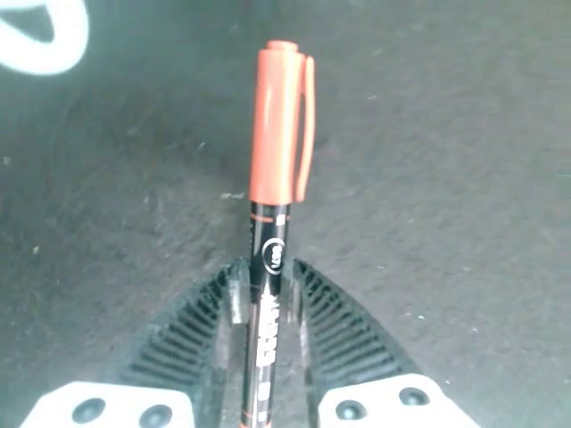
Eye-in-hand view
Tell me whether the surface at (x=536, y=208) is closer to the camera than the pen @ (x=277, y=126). Nope.
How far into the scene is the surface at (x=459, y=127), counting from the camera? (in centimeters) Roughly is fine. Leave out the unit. 19
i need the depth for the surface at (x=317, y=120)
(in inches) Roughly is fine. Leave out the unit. 7
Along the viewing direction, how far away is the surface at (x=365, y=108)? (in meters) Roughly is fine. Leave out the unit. 0.18
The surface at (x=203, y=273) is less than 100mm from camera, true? Nope.
